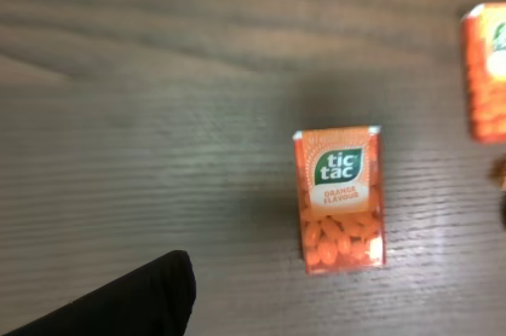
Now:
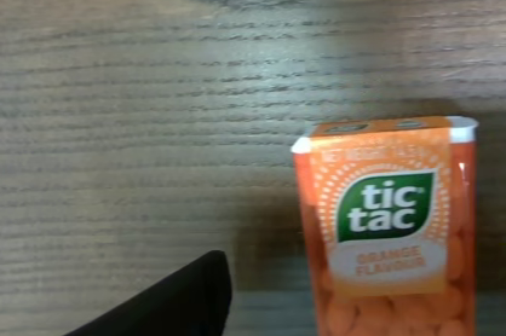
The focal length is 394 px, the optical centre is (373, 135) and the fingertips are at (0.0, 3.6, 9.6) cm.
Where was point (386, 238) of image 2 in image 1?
[339, 182]
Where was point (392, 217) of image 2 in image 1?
[342, 171]
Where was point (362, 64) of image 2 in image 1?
[321, 102]
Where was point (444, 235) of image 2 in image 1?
[368, 180]
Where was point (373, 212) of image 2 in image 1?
[332, 168]
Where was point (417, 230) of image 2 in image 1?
[354, 177]
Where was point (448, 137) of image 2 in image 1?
[367, 131]
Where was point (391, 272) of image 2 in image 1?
[341, 200]
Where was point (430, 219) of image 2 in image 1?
[360, 171]
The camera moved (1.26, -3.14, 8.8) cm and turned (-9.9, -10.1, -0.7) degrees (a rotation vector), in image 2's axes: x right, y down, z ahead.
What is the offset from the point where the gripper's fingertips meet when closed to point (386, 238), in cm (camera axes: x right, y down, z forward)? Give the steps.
Match in image 1: (339, 182)
Lens distortion: small
Without the rotation = (339, 182) rotated by (9.9, 10.1, 0.7) degrees = (409, 114)
Parallax in y = 114 − 238 = -124 px
Pixels from centre = 114 − 135 = -21 px
Depth = (focal length × move down − pixels from centre × move ahead) ÷ parallax = (394 × (-3.14) − (-21) × 8.8) ÷ (-124) = (-1237.16 − (-184.8)) ÷ (-124) = -1052.36 ÷ (-124) = 8.5 cm
Right of the camera = (x − centre x) × depth ÷ focal length = (386 − 373) × 8.5 ÷ 394 = 0.3 cm
Down from the camera = (y − centre y) × depth ÷ focal length = (238 − 135) × 8.5 ÷ 394 = 2.2 cm
Offset = (right, down, depth) − fingertips = (0.3, 2.2, 8.5) − (0.0, 3.6, 9.6) = (0.3, -1.4, -1.1) cm
Between the fingers? maybe
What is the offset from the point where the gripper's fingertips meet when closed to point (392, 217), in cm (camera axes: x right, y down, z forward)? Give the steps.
Match in image 1: (342, 171)
Lens distortion: small
Without the rotation = (342, 171) rotated by (9.9, 10.1, 0.7) degrees = (412, 103)
Parallax in y = 103 − 217 = -114 px
Pixels from centre = 103 − 135 = -32 px
Depth = (focal length × move down − pixels from centre × move ahead) ÷ parallax = (394 × (-3.14) − (-32) × 8.8) ÷ (-114) = (-1237.16 − (-281.6)) ÷ (-114) = -955.56 ÷ (-114) = 8.4 cm
Right of the camera = (x − centre x) × depth ÷ focal length = (392 − 373) × 8.4 ÷ 394 = 0.4 cm
Down from the camera = (y − centre y) × depth ÷ focal length = (217 − 135) × 8.4 ÷ 394 = 1.7 cm
Offset = (right, down, depth) − fingertips = (0.4, 1.7, 8.4) − (0.0, 3.6, 9.6) = (0.4, -1.9, -1.2) cm
Between the fingers? no
